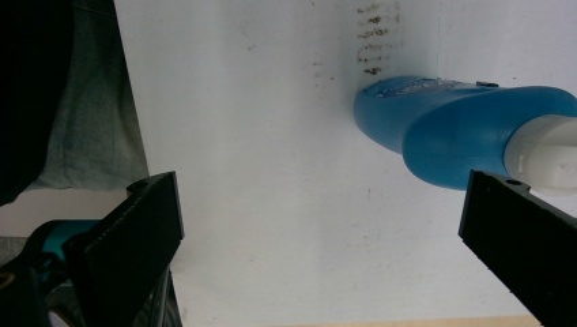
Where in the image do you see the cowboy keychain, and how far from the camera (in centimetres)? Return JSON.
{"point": null, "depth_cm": null}

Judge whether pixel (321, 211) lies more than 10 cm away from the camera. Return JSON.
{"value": true}

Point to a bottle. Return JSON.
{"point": [463, 132]}

